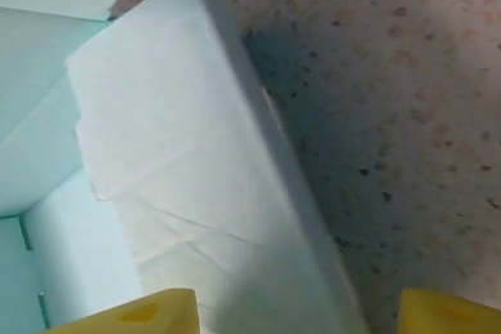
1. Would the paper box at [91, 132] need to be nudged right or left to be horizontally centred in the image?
right
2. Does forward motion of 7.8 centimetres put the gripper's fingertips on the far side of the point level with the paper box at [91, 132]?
yes
